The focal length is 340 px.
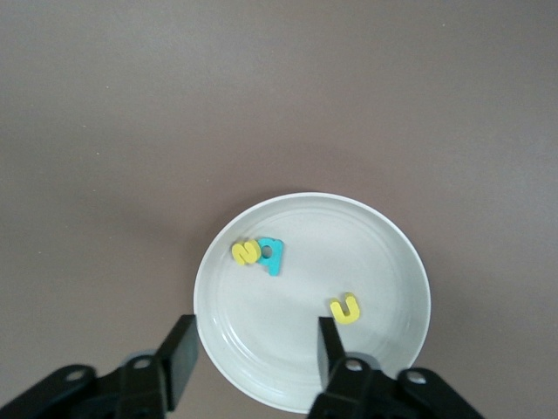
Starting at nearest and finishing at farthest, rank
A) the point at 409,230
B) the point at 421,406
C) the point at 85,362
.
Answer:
the point at 421,406, the point at 409,230, the point at 85,362

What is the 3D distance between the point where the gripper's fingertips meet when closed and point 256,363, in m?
0.171

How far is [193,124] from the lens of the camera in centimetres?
29.2

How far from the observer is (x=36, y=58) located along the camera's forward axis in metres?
0.294

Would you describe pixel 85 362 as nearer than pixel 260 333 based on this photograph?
No

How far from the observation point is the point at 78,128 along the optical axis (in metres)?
0.301

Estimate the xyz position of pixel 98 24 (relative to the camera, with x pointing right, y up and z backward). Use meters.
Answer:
(-0.155, 0.159, -0.285)

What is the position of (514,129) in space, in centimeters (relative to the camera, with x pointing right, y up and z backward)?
(18.9, 6.6, -27.1)

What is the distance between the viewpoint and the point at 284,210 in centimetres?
28.3

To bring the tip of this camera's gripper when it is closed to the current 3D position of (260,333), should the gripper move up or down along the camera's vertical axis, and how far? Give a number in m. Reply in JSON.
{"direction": "down", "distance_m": 0.053}

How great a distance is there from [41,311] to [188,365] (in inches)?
10.95

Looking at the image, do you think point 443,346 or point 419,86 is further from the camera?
point 443,346

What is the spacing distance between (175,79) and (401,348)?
0.988 feet

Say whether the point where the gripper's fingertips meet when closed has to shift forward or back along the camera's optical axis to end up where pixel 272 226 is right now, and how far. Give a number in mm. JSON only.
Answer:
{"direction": "forward", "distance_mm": 127}

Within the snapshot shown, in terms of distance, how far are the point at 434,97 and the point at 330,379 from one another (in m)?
0.245

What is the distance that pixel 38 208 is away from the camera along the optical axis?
31.7cm

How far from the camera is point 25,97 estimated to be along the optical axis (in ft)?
0.986

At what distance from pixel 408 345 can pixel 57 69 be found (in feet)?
1.273

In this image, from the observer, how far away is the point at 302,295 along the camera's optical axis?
0.303m

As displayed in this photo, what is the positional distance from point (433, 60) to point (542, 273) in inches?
8.01

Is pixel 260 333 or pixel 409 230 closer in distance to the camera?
pixel 409 230

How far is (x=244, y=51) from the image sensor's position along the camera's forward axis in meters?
0.279

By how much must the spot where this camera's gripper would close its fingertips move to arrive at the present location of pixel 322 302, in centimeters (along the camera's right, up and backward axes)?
(4.7, -2.2, -13.9)

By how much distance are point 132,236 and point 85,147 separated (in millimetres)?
91

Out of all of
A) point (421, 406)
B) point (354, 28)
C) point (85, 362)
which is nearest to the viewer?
point (421, 406)

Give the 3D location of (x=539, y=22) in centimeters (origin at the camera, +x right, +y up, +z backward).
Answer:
(19.8, 14.5, -25.7)

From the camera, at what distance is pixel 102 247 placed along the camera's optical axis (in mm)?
318
